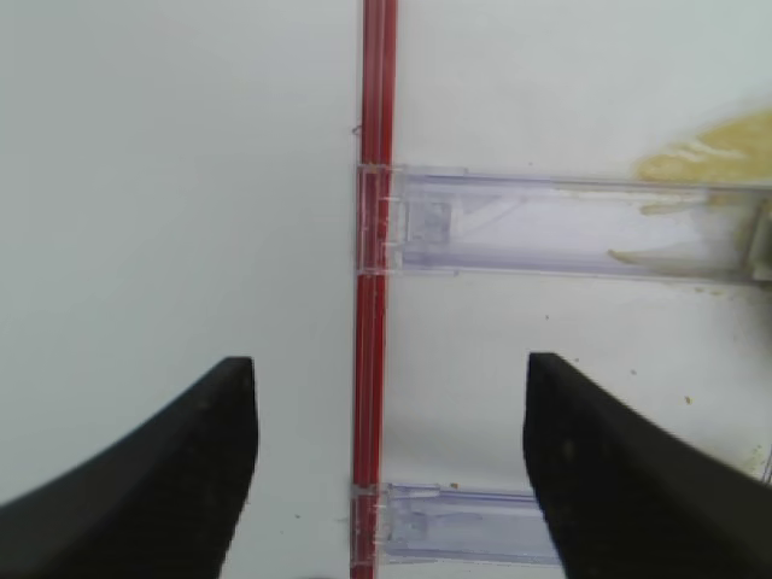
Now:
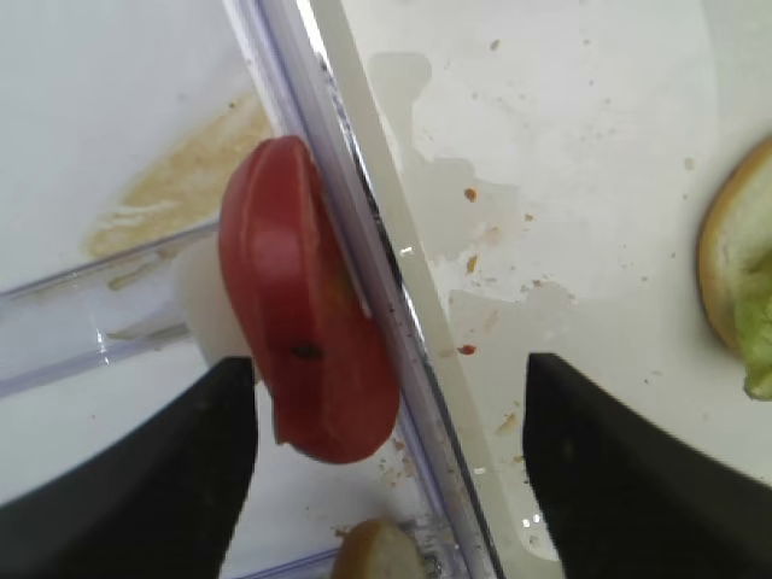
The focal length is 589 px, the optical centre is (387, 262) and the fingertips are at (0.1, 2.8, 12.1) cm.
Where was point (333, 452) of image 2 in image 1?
out of view
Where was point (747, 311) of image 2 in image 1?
out of view
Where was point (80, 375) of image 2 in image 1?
[552, 278]
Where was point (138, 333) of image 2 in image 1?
[639, 261]
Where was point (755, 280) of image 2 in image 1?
out of view
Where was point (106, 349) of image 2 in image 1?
[599, 264]
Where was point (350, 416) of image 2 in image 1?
out of view
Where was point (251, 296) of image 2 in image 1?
out of view
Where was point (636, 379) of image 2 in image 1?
out of view
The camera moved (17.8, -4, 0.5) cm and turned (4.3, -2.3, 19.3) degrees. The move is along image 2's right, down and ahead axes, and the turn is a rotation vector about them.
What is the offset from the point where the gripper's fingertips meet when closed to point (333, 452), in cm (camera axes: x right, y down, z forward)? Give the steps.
Match in image 1: out of view, so can't triangulate
Depth by eye ≈ 15.0 cm
Right of the camera = (x - centre x) · depth / focal length = (333 - 387) · 15.0 / 589 = -1.4 cm
Down from the camera = (y - centre y) · depth / focal length = (452 - 262) · 15.0 / 589 = 4.8 cm
Offset = (right, down, depth) - fingertips = (-1.4, 4.8, 15.0) - (0.1, 2.8, 12.1) = (-1.5, 2.0, 2.9) cm
Is that point where the fingertips would close? no
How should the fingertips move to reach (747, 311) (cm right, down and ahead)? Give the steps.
Match in image 1: out of view, so can't triangulate
Depth by eye ≈ 17.7 cm
Right of the camera = (x - centre x) · depth / focal length = (747 - 387) · 17.7 / 589 = 10.8 cm
Down from the camera = (y - centre y) · depth / focal length = (311 - 262) · 17.7 / 589 = 1.5 cm
Offset = (right, down, depth) - fingertips = (10.8, 1.5, 17.7) - (0.1, 2.8, 12.1) = (10.7, -1.3, 5.6) cm
Is that point where the fingertips would close? no
